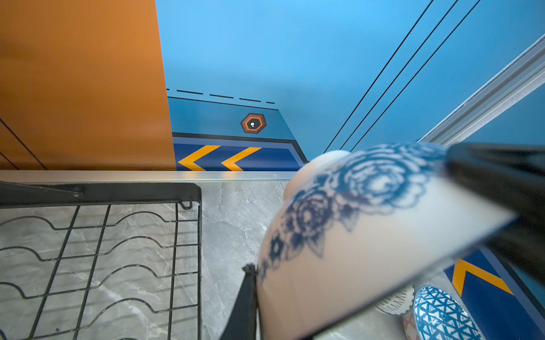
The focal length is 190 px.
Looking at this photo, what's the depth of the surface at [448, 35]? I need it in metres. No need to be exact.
0.28 metres.
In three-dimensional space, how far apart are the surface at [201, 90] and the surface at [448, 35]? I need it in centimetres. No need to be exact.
37 centimetres.
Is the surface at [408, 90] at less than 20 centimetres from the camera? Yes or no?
No.
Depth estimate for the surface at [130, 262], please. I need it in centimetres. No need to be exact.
26 centimetres.
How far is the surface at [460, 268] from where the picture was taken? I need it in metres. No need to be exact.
0.43 metres.
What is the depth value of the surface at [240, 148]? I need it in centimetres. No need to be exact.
38 centimetres.
